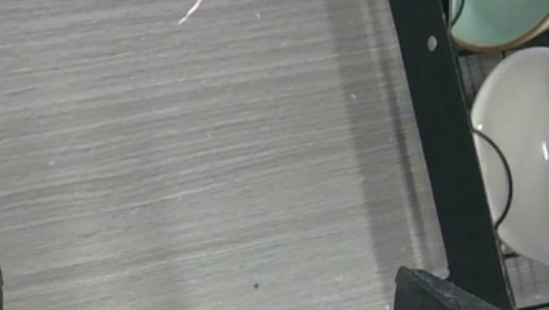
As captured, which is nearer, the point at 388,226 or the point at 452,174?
the point at 452,174

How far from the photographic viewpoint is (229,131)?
398 millimetres

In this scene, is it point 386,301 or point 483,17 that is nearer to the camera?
point 386,301

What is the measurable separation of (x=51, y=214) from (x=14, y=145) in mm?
45

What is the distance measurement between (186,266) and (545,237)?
197 mm

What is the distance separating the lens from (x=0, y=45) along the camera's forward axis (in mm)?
376

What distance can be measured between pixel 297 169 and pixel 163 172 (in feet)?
0.264

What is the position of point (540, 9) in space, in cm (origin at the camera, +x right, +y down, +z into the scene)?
(14.2, -7.8, 38.1)

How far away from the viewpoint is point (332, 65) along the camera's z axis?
16.81 inches

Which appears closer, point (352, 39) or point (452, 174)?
point (452, 174)

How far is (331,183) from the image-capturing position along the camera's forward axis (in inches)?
15.99

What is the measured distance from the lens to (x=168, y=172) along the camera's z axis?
382 mm

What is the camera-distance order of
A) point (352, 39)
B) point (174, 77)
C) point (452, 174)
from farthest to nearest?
point (352, 39) > point (174, 77) > point (452, 174)

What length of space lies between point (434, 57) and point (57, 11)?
21.8cm

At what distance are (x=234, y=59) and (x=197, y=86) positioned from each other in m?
0.030

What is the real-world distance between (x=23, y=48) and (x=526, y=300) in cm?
33.9

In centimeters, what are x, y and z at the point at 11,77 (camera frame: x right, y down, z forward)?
(-15.2, -4.5, 37.2)

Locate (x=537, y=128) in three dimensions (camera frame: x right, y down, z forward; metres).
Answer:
(0.148, -0.014, 0.395)

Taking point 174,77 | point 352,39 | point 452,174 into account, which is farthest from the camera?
point 352,39

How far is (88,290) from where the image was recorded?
0.353m

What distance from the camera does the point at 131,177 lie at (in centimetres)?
37.5

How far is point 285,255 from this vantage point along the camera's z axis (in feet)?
1.270

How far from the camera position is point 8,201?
1.161 ft
